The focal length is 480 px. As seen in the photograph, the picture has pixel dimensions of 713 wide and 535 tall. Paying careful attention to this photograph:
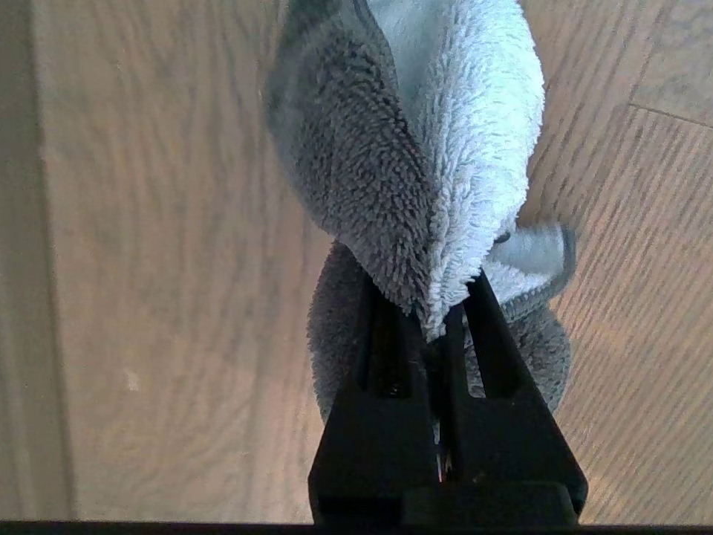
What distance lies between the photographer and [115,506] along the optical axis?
1.109ft

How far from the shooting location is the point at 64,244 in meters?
0.245

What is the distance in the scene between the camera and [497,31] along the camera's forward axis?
0.444ft

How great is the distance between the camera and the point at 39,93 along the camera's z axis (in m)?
0.211

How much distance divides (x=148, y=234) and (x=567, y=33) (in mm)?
197

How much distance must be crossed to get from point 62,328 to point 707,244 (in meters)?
0.318

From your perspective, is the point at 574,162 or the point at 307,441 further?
the point at 307,441

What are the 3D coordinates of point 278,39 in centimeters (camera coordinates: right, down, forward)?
(-2.9, -8.7, 18.7)

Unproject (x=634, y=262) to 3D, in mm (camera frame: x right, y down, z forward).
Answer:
(119, -2, 201)

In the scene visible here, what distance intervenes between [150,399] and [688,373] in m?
0.285

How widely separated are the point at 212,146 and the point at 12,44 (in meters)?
0.082

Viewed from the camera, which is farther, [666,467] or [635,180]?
[666,467]

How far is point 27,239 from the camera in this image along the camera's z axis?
234 millimetres

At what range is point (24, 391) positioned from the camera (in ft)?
0.876

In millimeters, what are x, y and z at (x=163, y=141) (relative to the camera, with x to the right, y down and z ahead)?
(-83, -54, 213)

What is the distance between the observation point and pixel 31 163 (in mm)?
221

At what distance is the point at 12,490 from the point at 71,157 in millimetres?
200

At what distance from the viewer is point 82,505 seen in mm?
345

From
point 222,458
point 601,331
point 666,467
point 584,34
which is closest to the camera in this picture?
point 584,34

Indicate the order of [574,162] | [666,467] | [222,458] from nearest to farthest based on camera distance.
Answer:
[574,162] → [666,467] → [222,458]

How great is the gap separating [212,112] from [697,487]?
0.306 meters

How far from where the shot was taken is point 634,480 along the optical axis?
0.255 meters

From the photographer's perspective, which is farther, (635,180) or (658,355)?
(658,355)
